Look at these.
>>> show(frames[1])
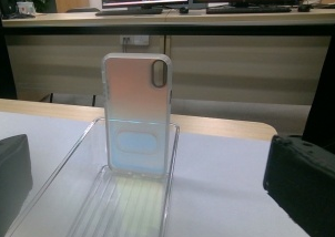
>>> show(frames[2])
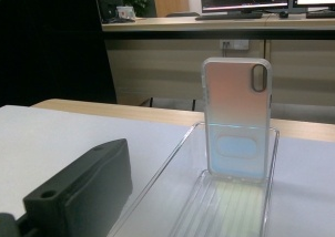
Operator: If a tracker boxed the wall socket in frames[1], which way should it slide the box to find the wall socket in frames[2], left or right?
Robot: right
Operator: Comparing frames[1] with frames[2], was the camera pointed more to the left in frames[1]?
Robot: no
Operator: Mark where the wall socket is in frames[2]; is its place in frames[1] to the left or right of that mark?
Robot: left
